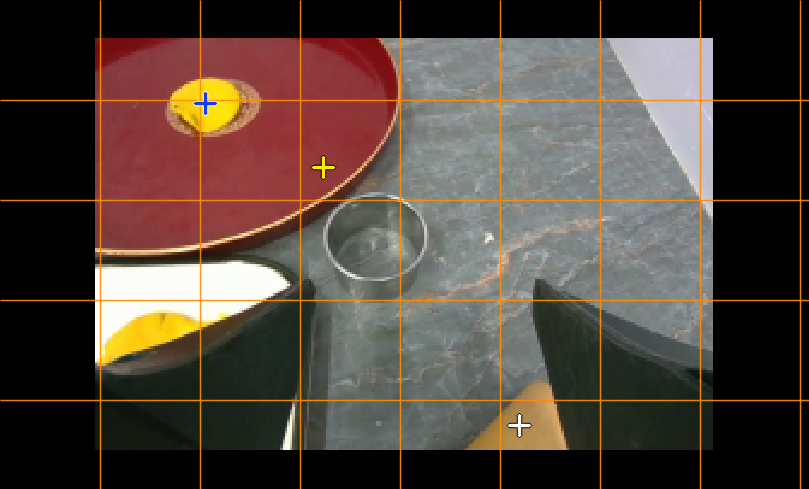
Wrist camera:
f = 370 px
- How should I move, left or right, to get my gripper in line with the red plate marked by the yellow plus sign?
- Left
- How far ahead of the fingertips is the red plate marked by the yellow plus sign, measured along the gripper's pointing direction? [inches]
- 5.4 inches
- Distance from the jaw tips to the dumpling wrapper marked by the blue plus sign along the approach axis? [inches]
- 7.4 inches
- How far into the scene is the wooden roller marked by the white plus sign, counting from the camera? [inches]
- 6.7 inches
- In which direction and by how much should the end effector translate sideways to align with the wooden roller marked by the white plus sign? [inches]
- Right by 1.7 inches
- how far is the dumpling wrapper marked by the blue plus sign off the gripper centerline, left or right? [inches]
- Left by 6.8 inches
